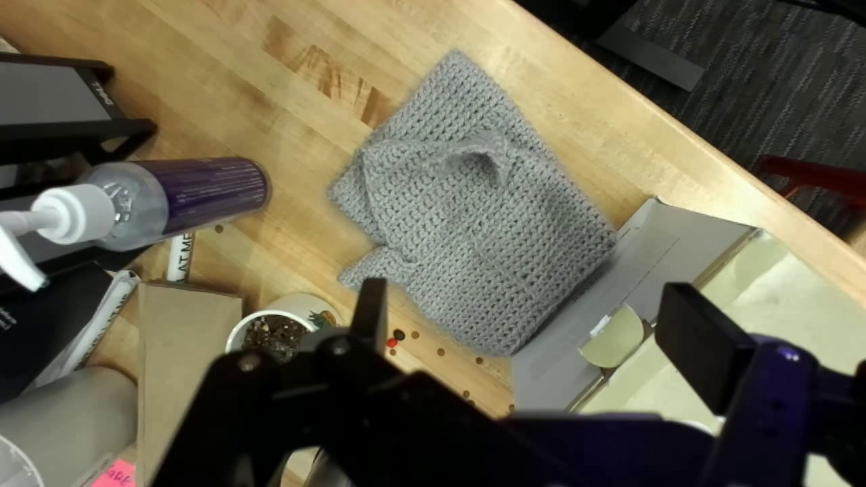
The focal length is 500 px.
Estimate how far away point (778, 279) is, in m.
0.212
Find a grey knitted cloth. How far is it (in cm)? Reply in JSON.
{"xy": [455, 190], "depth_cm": 36.0}
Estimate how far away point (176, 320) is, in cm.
40.2
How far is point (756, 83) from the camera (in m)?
1.175
